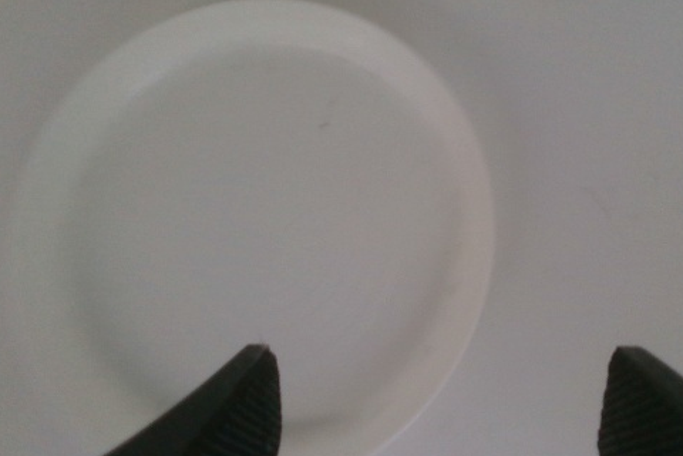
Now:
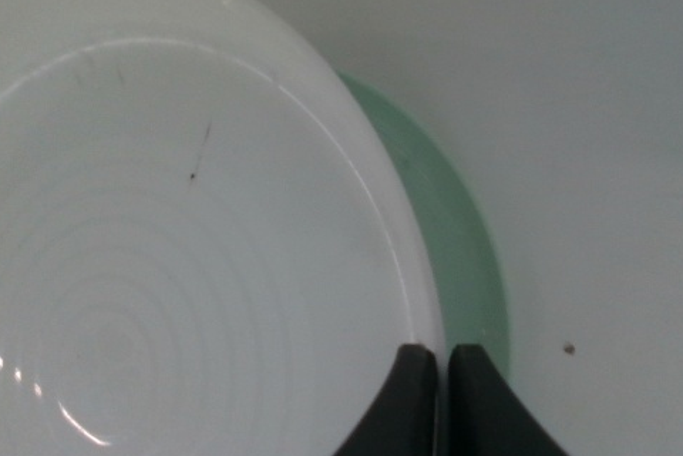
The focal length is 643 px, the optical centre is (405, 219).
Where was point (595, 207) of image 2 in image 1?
out of view
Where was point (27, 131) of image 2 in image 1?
out of view
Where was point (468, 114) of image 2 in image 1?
out of view
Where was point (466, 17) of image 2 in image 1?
out of view
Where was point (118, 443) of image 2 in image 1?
out of view
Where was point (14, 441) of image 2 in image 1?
out of view
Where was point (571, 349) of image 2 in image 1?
out of view
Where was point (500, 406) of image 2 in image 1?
on the gripper
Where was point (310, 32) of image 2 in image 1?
out of view
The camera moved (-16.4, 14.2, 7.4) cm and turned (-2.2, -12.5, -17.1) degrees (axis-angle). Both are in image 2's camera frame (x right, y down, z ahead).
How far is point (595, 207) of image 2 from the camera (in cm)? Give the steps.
Same point in image 1: out of view, so can't triangulate
Depth by eye ≈ 19.4 cm
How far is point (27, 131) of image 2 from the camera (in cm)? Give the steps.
Same point in image 1: out of view, so can't triangulate
Depth by eye ≈ 15.6 cm
